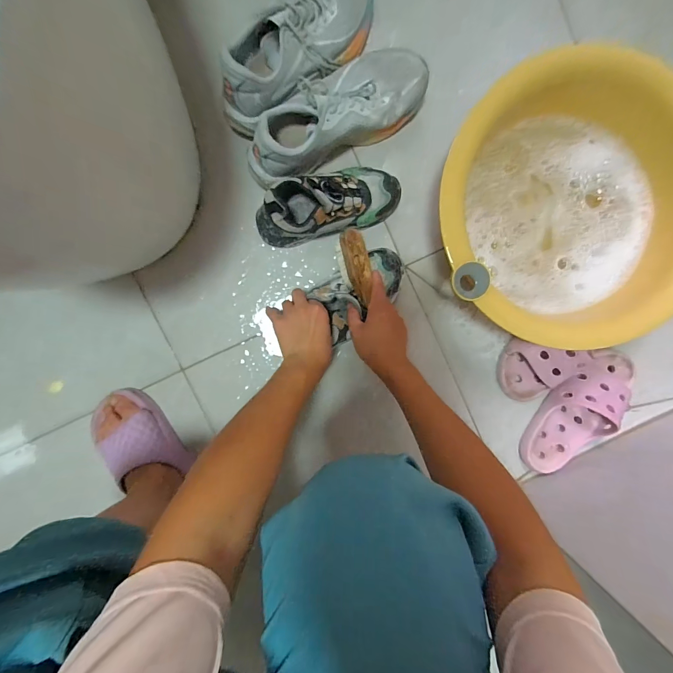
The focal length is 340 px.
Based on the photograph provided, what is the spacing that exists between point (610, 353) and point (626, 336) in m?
0.16

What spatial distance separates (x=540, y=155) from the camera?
1.632 feet

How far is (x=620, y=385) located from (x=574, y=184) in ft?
1.06

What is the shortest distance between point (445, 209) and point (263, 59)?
33.8 cm

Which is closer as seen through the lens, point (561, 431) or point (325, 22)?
point (325, 22)

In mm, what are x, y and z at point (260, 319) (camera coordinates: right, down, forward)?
(-124, -28, 552)

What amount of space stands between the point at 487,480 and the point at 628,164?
49.9 centimetres

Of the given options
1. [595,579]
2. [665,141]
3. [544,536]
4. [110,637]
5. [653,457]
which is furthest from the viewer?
[653,457]

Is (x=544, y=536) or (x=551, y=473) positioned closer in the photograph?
(x=544, y=536)

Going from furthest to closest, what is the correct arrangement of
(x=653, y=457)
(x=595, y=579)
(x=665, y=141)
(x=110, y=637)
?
(x=653, y=457)
(x=665, y=141)
(x=595, y=579)
(x=110, y=637)

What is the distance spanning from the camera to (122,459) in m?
0.47

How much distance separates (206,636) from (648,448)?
67.3 centimetres

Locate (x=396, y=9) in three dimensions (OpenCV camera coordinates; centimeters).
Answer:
(9.6, -52.4, 54.2)

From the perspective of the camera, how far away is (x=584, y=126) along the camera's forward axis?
49.6cm

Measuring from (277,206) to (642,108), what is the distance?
480 millimetres

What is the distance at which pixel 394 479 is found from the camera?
26.5 centimetres

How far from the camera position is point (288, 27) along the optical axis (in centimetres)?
44.2

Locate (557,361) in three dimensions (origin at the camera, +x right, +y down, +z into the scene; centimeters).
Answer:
(34.6, 4.0, 52.9)

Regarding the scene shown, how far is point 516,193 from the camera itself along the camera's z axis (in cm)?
49.8

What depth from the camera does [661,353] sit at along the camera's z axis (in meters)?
0.59

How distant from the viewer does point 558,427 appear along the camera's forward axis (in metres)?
0.58

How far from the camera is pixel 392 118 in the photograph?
492mm

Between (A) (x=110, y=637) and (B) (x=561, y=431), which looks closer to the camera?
(A) (x=110, y=637)
